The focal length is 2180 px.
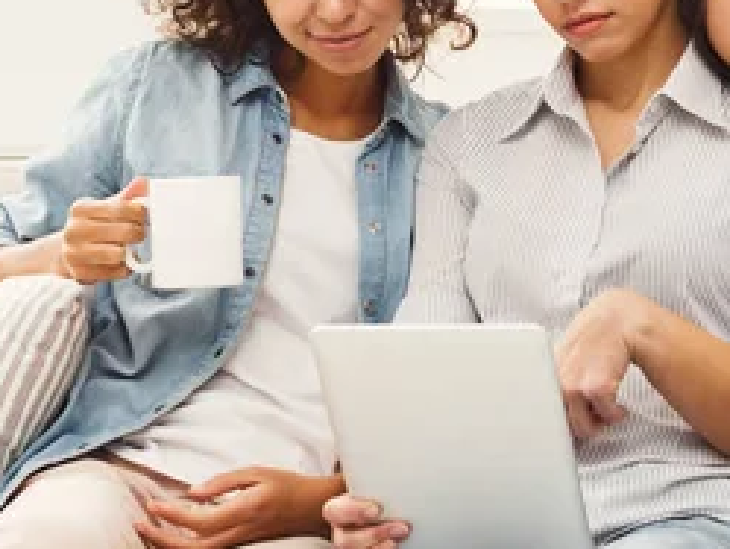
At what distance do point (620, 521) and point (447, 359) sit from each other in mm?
305

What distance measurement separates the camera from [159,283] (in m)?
1.88

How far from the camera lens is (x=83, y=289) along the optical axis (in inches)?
82.2

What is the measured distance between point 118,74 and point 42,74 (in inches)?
72.4

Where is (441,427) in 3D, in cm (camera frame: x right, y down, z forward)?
(6, 12, 168)

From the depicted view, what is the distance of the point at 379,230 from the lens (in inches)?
84.2

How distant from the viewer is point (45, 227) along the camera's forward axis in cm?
220

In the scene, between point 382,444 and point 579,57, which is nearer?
point 382,444

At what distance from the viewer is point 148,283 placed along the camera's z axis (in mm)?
2149

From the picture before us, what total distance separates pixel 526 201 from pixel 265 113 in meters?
0.32

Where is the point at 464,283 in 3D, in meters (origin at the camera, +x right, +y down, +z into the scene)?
(0.09, 0.01, 2.04)

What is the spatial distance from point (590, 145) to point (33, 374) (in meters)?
0.56

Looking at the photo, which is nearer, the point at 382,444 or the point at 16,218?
the point at 382,444

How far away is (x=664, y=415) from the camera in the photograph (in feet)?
6.22

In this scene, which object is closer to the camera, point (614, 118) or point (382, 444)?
point (382, 444)

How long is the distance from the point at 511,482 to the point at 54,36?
8.35ft

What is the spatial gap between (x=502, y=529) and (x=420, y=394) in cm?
13

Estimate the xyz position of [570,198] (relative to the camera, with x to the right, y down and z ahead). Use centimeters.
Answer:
(19, -7, 200)

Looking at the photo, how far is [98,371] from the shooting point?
215 centimetres

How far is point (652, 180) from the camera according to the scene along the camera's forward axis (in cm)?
197

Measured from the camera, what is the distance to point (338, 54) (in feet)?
7.00
